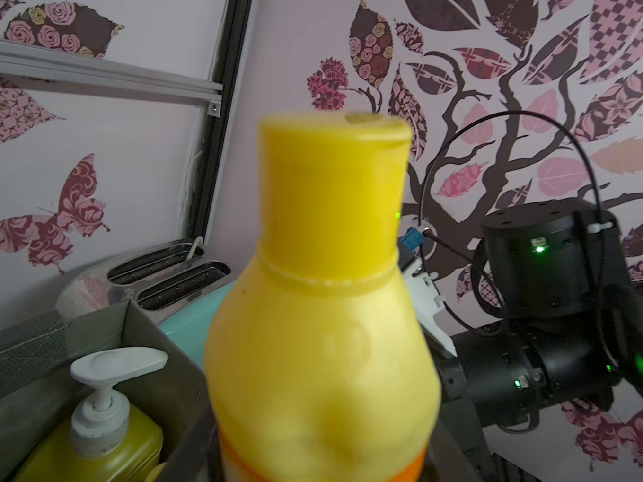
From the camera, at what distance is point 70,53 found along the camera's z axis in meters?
0.359

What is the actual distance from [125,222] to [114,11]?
0.325m

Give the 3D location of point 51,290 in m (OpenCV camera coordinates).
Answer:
(-0.436, 0.073, 0.500)

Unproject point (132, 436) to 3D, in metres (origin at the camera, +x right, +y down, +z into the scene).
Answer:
(-0.142, 0.136, 0.241)

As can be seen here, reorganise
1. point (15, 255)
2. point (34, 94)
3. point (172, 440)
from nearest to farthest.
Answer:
point (172, 440), point (34, 94), point (15, 255)

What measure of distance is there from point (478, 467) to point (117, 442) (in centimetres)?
26.3

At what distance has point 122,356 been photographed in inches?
8.69

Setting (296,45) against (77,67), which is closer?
(77,67)

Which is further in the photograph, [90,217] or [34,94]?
[90,217]

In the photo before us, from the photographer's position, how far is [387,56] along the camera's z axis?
0.528 m

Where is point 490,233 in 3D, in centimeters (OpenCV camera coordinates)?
(12.2, -0.6, 23.4)

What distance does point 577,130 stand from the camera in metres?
0.467

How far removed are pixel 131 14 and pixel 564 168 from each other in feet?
2.186

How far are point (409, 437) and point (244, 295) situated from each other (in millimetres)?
41

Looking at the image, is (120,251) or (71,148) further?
(120,251)

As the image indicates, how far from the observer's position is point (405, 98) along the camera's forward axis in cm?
53.5

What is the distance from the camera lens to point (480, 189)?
532 millimetres

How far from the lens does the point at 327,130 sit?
0.160 feet

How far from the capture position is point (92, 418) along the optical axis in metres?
0.222

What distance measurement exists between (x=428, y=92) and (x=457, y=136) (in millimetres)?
85

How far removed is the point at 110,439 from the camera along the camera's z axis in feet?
0.752

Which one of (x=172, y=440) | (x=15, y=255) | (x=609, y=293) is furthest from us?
(x=15, y=255)

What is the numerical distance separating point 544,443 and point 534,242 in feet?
1.917
